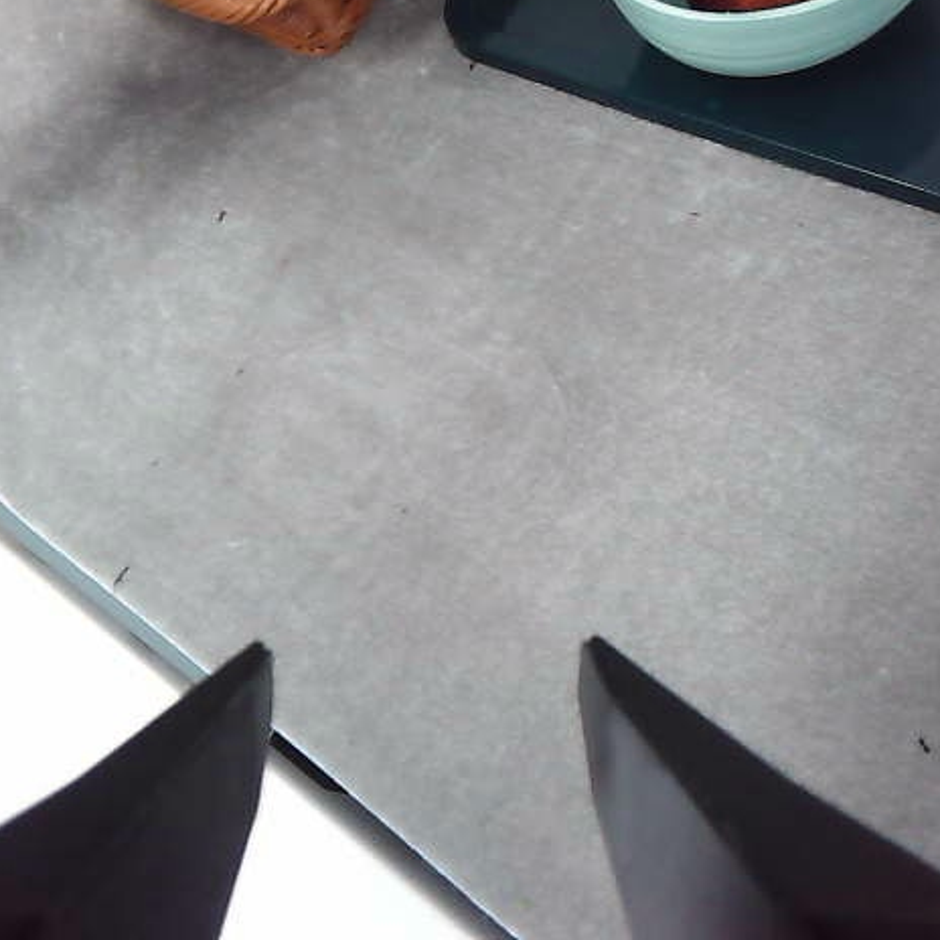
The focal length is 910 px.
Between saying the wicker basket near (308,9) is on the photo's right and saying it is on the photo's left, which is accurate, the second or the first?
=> the second
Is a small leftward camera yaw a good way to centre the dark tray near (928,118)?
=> no
